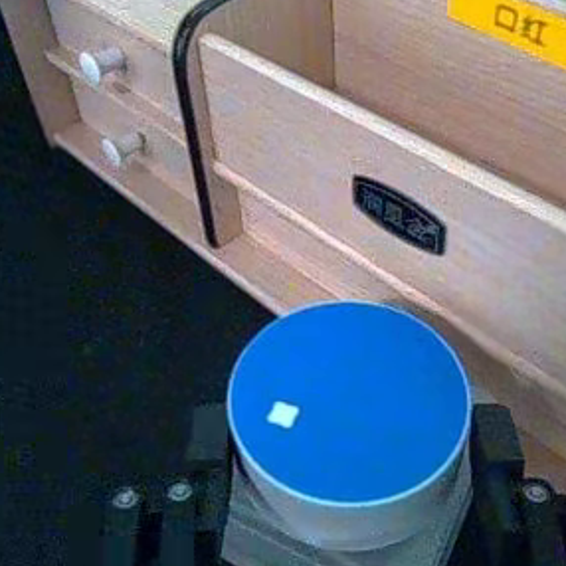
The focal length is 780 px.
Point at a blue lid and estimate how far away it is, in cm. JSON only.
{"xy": [349, 394], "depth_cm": 15.2}
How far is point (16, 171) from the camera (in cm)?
33.0
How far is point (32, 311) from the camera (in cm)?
27.0
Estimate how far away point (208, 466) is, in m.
0.145
